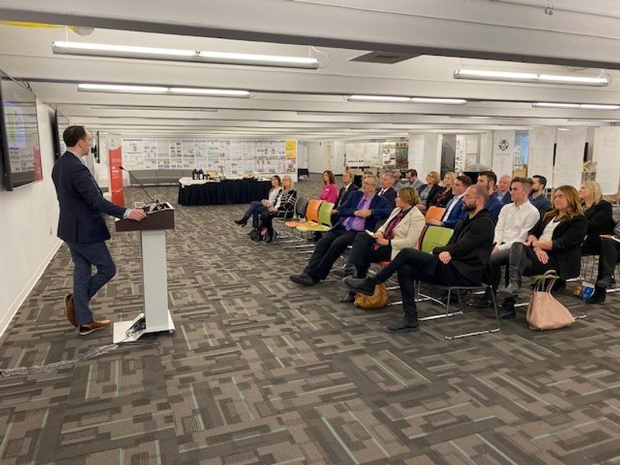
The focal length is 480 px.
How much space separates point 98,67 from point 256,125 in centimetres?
905

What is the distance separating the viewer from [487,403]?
294 centimetres

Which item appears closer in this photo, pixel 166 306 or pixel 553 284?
pixel 166 306

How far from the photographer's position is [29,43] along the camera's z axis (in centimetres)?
525

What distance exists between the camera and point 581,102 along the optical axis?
9.02 m

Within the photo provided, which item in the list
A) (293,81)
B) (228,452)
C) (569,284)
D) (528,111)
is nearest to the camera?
(228,452)

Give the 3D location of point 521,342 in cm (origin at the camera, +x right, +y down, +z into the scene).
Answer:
(172, 89, 388)

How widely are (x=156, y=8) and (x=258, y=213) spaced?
5703mm

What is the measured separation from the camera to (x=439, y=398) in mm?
2992

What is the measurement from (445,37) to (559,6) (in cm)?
118

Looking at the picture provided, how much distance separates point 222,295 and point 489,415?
10.3 feet

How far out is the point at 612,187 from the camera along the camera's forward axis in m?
14.1

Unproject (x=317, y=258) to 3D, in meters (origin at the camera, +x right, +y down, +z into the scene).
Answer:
(0.09, 0.31, 5.70)

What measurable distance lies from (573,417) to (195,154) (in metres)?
22.6

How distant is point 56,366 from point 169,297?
1.73m

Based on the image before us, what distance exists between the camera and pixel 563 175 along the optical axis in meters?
14.4

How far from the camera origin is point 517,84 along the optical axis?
8.30 m

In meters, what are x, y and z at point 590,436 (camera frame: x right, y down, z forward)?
(1.51, 1.10, 2.58)

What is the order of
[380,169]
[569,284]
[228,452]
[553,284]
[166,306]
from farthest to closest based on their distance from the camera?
1. [380,169]
2. [569,284]
3. [553,284]
4. [166,306]
5. [228,452]

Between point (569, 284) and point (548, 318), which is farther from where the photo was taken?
point (569, 284)

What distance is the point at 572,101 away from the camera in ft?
29.2

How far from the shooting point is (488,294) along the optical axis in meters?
4.84

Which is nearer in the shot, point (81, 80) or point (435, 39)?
point (435, 39)
